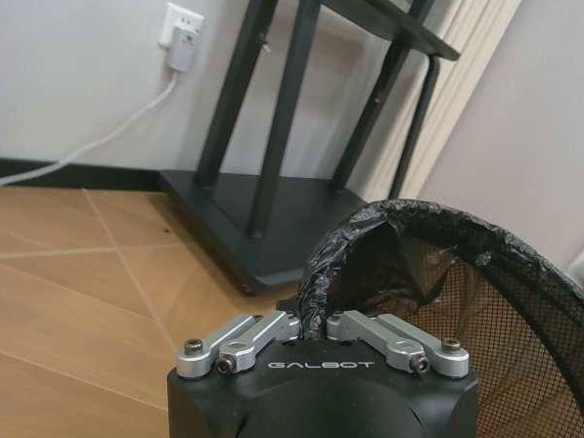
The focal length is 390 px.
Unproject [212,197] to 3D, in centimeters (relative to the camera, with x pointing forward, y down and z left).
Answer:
(88.3, -4.8, 18.1)

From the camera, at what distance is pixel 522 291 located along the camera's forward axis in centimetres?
25.7

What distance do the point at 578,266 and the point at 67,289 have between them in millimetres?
1401

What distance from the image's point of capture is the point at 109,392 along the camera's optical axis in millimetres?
482

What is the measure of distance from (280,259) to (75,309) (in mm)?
362

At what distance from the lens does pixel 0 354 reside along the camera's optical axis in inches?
18.48

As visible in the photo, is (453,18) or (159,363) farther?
(453,18)

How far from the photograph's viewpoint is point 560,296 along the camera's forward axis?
0.806 ft

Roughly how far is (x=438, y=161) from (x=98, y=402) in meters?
1.430

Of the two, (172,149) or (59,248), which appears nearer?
(59,248)

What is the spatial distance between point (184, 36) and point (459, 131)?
1107 millimetres

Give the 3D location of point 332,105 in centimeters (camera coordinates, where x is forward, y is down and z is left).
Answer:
(122.1, -36.1, -12.7)

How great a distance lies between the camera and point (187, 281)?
28.84 inches

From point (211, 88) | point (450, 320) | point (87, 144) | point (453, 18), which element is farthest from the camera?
point (453, 18)

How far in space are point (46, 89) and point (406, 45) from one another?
0.876m

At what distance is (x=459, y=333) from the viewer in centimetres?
27.6

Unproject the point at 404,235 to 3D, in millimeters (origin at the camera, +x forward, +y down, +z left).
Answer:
(258, 11, -75)

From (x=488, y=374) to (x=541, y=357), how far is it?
0.035 m

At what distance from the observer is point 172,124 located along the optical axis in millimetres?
920

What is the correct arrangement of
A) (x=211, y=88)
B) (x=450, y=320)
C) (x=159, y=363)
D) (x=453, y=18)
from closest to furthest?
(x=450, y=320), (x=159, y=363), (x=211, y=88), (x=453, y=18)

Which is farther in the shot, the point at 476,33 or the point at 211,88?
the point at 476,33

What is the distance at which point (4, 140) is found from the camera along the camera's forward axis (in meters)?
0.723

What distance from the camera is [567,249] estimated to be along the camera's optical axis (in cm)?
125.9
